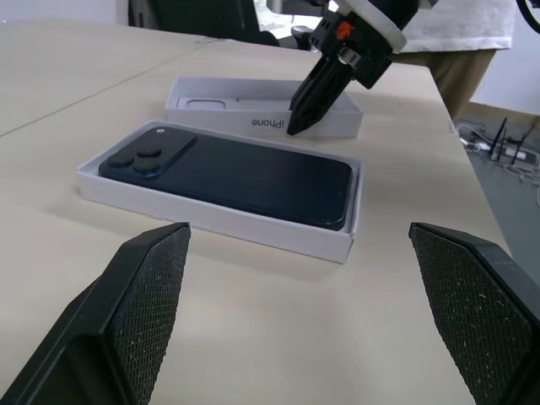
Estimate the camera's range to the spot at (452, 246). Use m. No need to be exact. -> Roughly 0.08 m.
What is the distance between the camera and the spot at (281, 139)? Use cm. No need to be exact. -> Roughly 31 cm.
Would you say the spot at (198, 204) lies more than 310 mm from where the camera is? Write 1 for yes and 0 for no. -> 0
